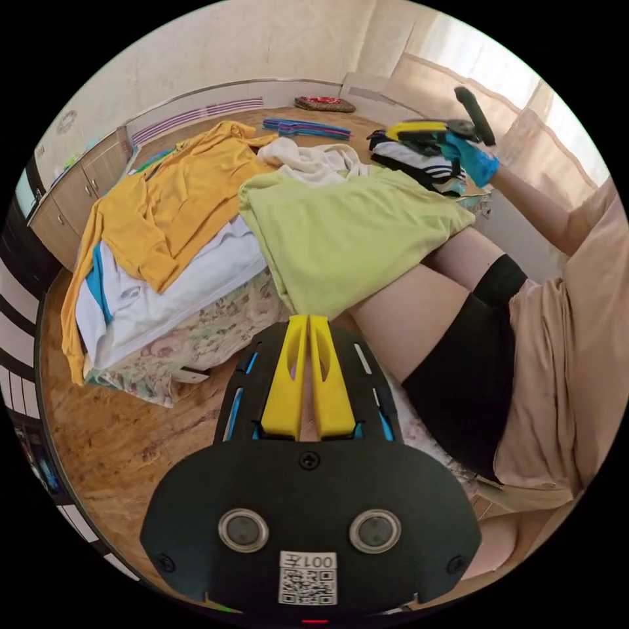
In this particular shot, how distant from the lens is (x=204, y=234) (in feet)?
0.889

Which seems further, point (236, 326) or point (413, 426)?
point (236, 326)

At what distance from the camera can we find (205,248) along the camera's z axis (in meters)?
0.265

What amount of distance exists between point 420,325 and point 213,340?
1.328 ft

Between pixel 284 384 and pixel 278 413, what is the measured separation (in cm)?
1.4

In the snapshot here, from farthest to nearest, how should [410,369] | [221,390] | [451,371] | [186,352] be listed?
1. [221,390]
2. [186,352]
3. [410,369]
4. [451,371]

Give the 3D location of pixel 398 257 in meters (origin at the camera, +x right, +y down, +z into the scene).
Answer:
(0.124, -0.094, 0.258)

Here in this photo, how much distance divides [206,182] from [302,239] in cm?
28.7

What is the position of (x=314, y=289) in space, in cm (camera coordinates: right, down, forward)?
(-0.3, -4.0, 24.0)

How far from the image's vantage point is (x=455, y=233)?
0.320 m

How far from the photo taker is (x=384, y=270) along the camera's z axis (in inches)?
9.85

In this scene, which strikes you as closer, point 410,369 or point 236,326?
point 410,369

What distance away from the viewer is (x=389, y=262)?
0.254 m

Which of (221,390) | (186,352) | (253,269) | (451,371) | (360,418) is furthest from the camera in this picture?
(221,390)

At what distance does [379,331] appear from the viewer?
26.4cm

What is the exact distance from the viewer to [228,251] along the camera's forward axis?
26.7 cm

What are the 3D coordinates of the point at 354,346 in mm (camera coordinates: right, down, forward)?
(20, 15, 96)

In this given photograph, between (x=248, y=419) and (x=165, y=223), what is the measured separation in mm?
386

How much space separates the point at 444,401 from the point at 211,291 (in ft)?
1.261

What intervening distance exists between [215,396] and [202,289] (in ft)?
1.996

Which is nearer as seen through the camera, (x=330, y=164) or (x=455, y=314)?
(x=455, y=314)

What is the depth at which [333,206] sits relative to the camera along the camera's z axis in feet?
0.936

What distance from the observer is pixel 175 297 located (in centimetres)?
23.7
